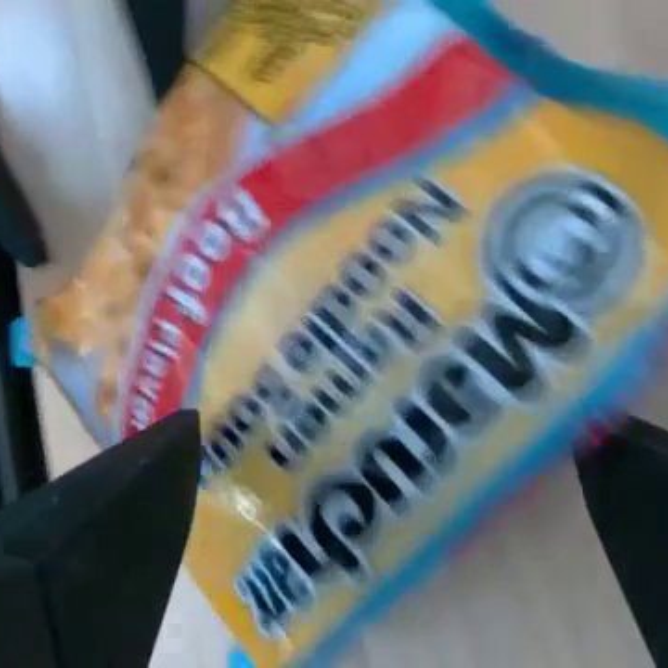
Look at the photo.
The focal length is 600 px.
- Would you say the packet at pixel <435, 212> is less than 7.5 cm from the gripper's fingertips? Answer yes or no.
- yes
